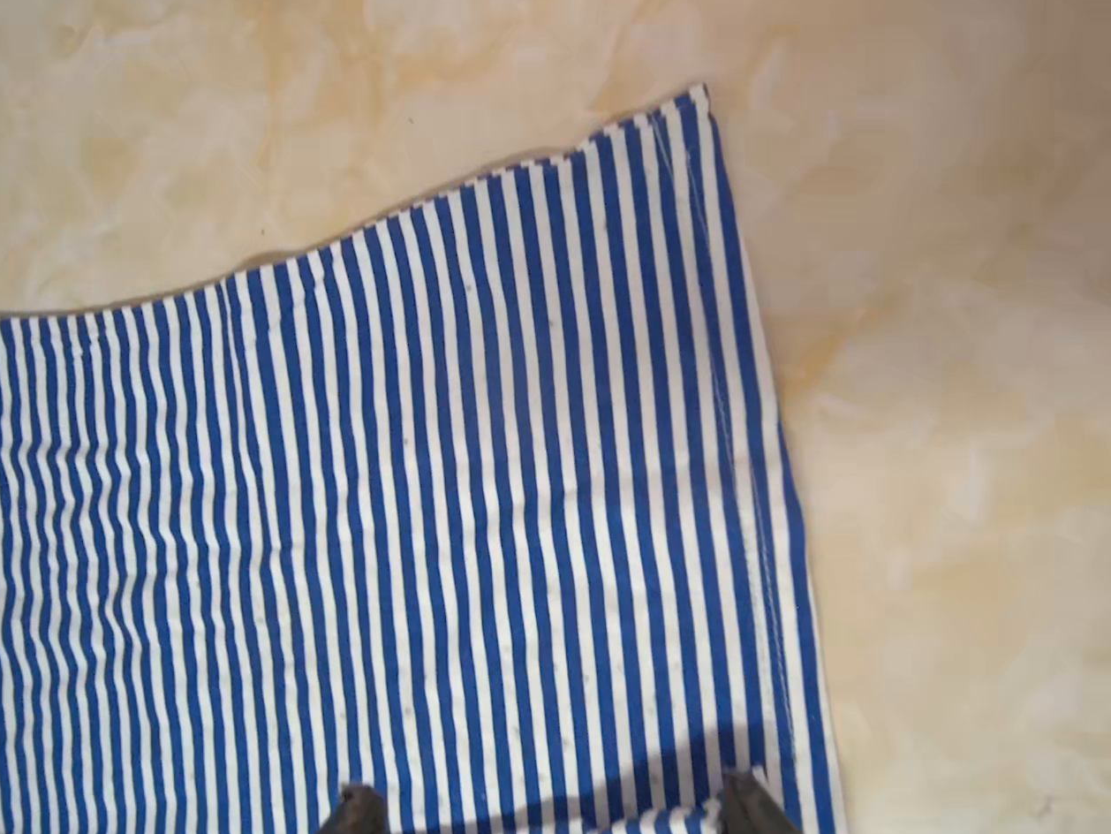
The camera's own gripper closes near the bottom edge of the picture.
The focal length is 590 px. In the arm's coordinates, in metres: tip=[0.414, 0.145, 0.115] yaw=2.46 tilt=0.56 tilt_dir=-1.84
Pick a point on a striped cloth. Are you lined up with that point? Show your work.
Striped cloth: pixel (371, 511)
Going straight down, the gripper lands at: (620, 655)
Error right in the picture ≈ -0.087 m
Error up in the picture ≈ 0.043 m
Picture right, in the arm's axes = (cos(yaw), sin(yaw)) = (cos(2.46), sin(2.46)) = (-0.777, 0.630)
Picture up, in the arm's axes = (-sin(yaw), cos(yaw)) = (-0.630, -0.777)
Move = error right × picture right + error up × picture up = -0.087 × (-0.777, 0.630) + 0.043 × (-0.630, -0.777) = (0.041, -0.088) m
New position = tip + move = (0.414, 0.145) + (0.041, -0.088) = (0.455, 0.057) m
Length of the move = √(0.041² + (-0.088)²) = 0.097 m
Lined up (within 0.02 m)? 0.097 ≥ 0.02, so no
